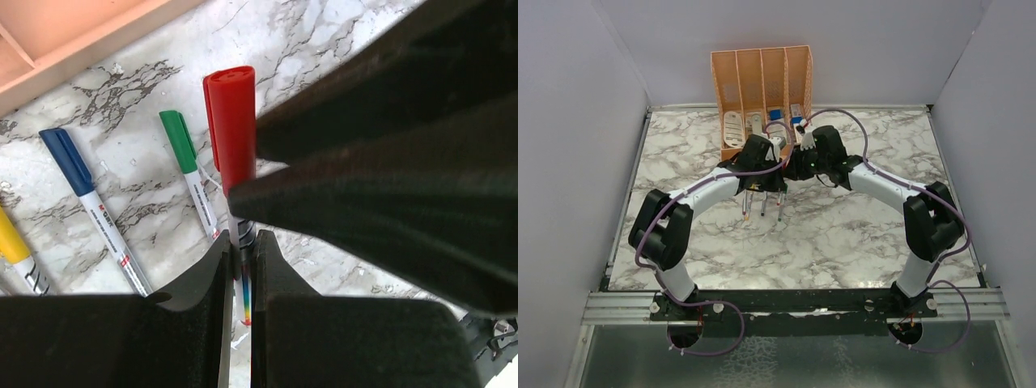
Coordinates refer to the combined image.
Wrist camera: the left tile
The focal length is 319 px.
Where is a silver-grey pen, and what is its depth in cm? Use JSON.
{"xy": [240, 230], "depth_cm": 11.3}
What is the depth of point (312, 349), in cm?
3.2
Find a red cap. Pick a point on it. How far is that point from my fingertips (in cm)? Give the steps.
Where the fingertips would meet: pixel (246, 238), depth ≈ 14.9 cm
Red cap: pixel (231, 121), depth ≈ 7.8 cm
Ahead = object depth - fingertip depth = 7.8 - 14.9 = -7.1 cm
Right of the fingertips ≈ 0.0 cm
Down from the fingertips ≈ -3.7 cm
Distance = √(ahead² + right² + down²) = √((-7.1)² + 0.0² + (-3.7)²) = 8.0 cm
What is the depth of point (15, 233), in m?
0.18
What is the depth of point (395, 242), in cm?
8.7
